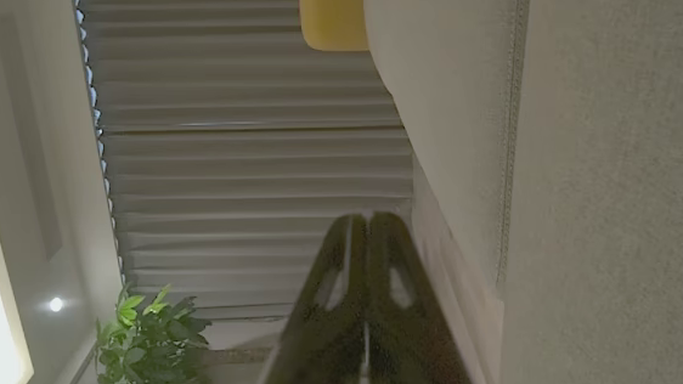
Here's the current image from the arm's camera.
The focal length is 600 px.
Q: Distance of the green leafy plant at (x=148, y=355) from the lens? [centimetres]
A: About 351.7 cm from the camera.
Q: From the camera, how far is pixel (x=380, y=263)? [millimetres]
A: Its depth is about 88 mm.
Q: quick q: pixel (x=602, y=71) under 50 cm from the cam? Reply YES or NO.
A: YES
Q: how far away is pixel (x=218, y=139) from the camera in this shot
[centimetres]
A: 393.6 cm.
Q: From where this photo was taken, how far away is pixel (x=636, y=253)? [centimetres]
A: About 22.8 cm from the camera.
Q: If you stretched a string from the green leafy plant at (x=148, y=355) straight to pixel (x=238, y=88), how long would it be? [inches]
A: Looks like 66.9 in.
